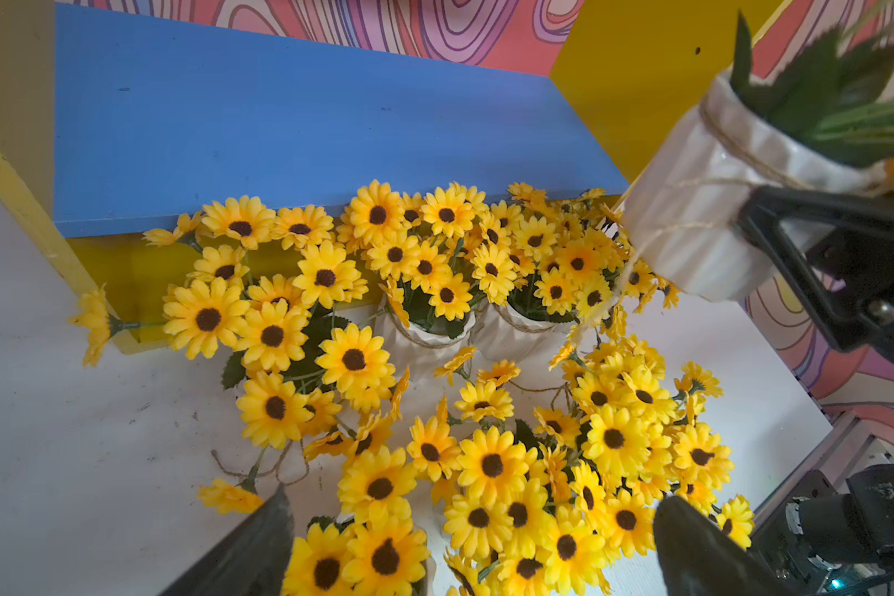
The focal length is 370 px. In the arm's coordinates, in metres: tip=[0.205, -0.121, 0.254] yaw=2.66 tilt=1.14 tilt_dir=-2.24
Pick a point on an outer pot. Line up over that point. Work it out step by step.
Outer pot: at (721, 154)
Going straight down, the gripper lands at: (397, 550)
Gap right in the image: about 0.095 m
Gap up in the image: about 0.127 m
Image right, in the arm's axes = (cos(yaw), sin(yaw)) = (cos(2.66), sin(2.66)) = (-0.886, 0.463)
Image up, in the arm's axes = (-sin(yaw), cos(yaw)) = (-0.463, -0.886)
Move = gap right * image right + gap up * image up = 0.095 * (-0.886, 0.463) + 0.127 * (-0.463, -0.886) = (-0.143, -0.069) m
Goal = tip + move = (0.205, -0.121) + (-0.143, -0.069) = (0.062, -0.190) m
Length of the move = sqrt((-0.143)^2 + (-0.069)^2) = 0.159 m
Lined up before the move (within 0.02 m)? 0.159 >= 0.02, so no
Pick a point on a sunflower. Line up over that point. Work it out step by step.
Sunflower: at (243, 221)
Going straight down, the gripper lands at: (397, 550)
Gap right in the image: about -0.106 m
Gap up in the image: about 0.141 m
Image right, in the arm's axes = (cos(yaw), sin(yaw)) = (cos(2.66), sin(2.66)) = (-0.886, 0.463)
Image up, in the arm's axes = (-sin(yaw), cos(yaw)) = (-0.463, -0.886)
Move = gap right * image right + gap up * image up = -0.106 * (-0.886, 0.463) + 0.141 * (-0.463, -0.886) = (0.029, -0.174) m
Goal = tip + move = (0.205, -0.121) + (0.029, -0.174) = (0.234, -0.295) m
Length of the move = sqrt(0.029^2 + (-0.174)^2) = 0.176 m
Lined up before the move (within 0.02 m)? 0.176 >= 0.02, so no
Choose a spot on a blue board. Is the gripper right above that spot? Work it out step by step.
Blue board: at (195, 115)
Going straight down, the gripper lands at: (397, 550)
Gap right in the image: about -0.171 m
Gap up in the image: about 0.240 m
Image right, in the arm's axes = (cos(yaw), sin(yaw)) = (cos(2.66), sin(2.66)) = (-0.886, 0.463)
Image up, in the arm's axes = (-sin(yaw), cos(yaw)) = (-0.463, -0.886)
Move = gap right * image right + gap up * image up = -0.171 * (-0.886, 0.463) + 0.240 * (-0.463, -0.886) = (0.040, -0.292) m
Goal = tip + move = (0.205, -0.121) + (0.040, -0.292) = (0.245, -0.413) m
Length of the move = sqrt(0.040^2 + (-0.292)^2) = 0.295 m
Lined up (within 0.02 m)? 0.295 >= 0.02, so no
